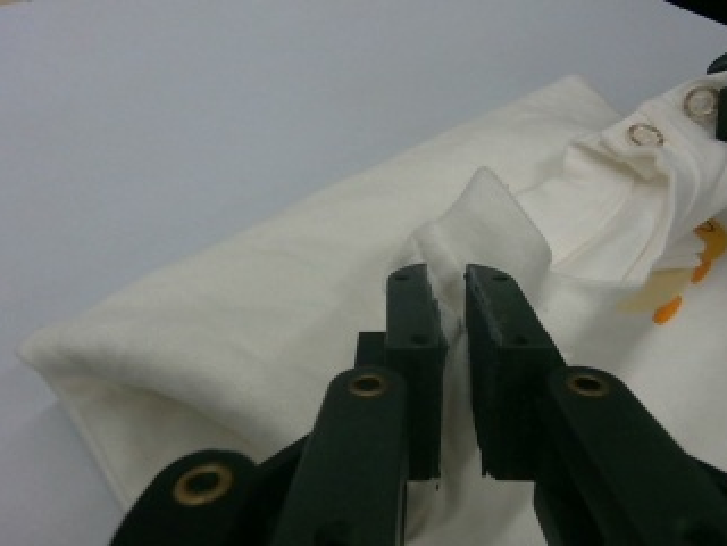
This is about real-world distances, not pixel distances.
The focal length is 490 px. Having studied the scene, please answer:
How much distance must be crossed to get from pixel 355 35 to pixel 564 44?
0.141m

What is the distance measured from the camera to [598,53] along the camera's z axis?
1.034ft

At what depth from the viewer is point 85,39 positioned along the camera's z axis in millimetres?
285

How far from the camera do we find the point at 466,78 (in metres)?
0.288

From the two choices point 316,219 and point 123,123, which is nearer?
point 316,219

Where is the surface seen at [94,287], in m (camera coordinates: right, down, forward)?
(-0.094, 0.005, 0.180)

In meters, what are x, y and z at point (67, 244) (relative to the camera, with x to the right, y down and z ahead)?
(-0.109, -0.011, 0.191)

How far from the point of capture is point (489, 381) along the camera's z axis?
0.079 m

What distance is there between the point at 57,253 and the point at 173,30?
6.90 inches

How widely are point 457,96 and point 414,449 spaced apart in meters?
0.240

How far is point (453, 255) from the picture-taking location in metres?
0.130

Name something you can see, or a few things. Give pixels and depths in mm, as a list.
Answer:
- cloth (487, 228): 146 mm

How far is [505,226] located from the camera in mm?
149

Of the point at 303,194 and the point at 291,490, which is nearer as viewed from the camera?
the point at 291,490

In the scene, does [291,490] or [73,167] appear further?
[73,167]

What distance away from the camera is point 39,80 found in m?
0.257

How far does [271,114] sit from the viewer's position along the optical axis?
25.2 centimetres

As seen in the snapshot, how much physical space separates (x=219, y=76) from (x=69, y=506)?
0.706 feet
